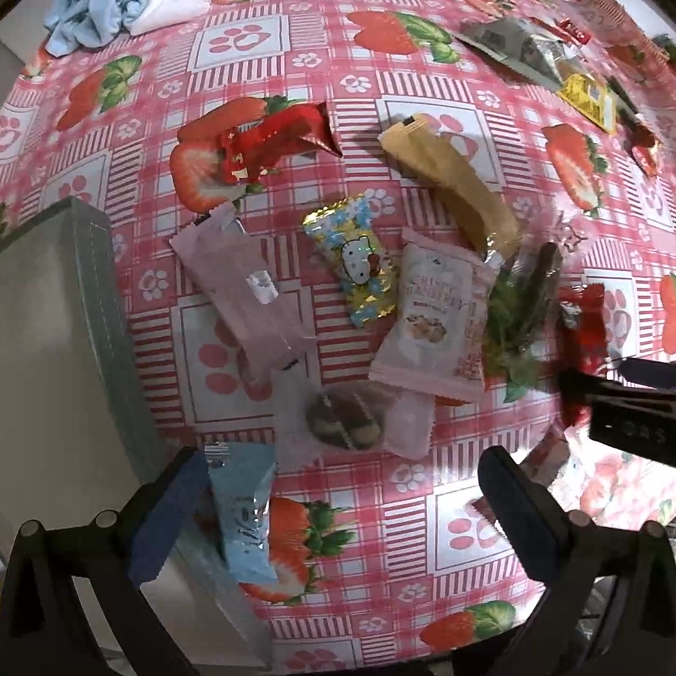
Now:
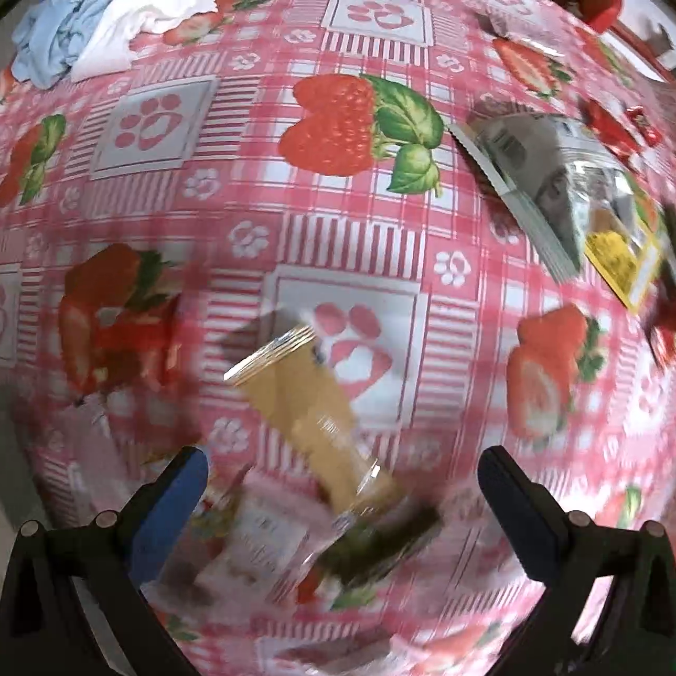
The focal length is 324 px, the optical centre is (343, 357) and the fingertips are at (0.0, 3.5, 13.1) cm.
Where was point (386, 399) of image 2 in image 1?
[484, 168]
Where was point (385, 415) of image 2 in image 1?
[488, 178]
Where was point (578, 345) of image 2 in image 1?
[585, 149]
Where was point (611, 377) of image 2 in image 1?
[617, 174]
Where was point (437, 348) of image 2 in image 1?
[500, 139]
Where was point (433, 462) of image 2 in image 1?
[532, 214]
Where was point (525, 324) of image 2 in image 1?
[546, 131]
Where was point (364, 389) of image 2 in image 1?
[468, 160]
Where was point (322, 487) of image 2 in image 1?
[466, 235]
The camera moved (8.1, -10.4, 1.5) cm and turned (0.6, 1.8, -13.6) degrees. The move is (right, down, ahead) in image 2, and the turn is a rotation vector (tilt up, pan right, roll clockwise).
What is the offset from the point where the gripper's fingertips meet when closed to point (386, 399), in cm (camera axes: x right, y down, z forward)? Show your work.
In image 1: (484, 168)
Lens distortion: too large to triangulate
Depth by eye ≈ 13.8 cm
Right of the camera = (x - centre x) * depth / focal length = (386 - 343) * 13.8 / 324 = 1.8 cm
Down from the camera = (y - centre y) * depth / focal length = (399 - 357) * 13.8 / 324 = 1.8 cm
Offset = (right, down, depth) - fingertips = (1.8, 1.8, 13.8) - (0.0, 3.5, 13.1) = (1.8, -1.7, 0.7) cm
Between the fingers? maybe
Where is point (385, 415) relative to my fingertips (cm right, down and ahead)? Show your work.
In image 1: (488, 178)
Lens distortion: too large to triangulate
Depth by eye ≈ 13.9 cm
Right of the camera = (x - centre x) * depth / focal length = (385 - 343) * 13.9 / 324 = 1.8 cm
Down from the camera = (y - centre y) * depth / focal length = (415 - 357) * 13.9 / 324 = 2.5 cm
Offset = (right, down, depth) - fingertips = (1.8, 2.5, 13.9) - (0.0, 3.5, 13.1) = (1.8, -1.0, 0.8) cm
Between the fingers? maybe
